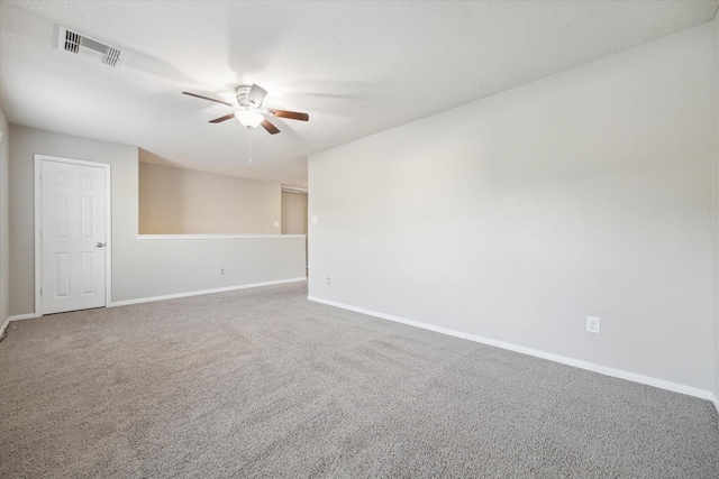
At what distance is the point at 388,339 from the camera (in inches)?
122

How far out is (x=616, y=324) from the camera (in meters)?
2.25

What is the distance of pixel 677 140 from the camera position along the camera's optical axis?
204cm

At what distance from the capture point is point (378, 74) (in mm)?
2523

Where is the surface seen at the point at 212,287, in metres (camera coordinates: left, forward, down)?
(2.85, 5.62, 0.94)

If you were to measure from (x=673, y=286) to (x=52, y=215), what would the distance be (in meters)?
6.71

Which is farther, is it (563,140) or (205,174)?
(205,174)

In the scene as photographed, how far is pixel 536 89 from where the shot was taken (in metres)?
2.61

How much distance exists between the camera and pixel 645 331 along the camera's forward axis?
2.14m

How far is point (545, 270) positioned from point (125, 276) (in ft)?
18.8

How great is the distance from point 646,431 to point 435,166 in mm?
2691

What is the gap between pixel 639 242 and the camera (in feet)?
7.08

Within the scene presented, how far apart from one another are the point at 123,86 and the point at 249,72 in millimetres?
1284

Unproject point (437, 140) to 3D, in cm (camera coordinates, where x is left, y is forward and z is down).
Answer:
(-90, 333, -114)

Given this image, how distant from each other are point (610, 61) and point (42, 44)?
4269 mm

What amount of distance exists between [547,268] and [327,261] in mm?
3092

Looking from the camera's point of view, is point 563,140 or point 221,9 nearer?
point 221,9

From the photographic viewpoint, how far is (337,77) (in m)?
2.57

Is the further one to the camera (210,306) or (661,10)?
(210,306)

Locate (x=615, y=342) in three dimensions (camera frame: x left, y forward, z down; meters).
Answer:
(-2.00, 2.25, 0.81)

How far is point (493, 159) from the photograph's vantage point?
2.89 metres

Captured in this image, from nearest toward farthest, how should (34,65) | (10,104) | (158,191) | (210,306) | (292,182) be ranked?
(34,65), (10,104), (210,306), (158,191), (292,182)

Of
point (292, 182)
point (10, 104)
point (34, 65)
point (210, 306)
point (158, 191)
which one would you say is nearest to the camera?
point (34, 65)
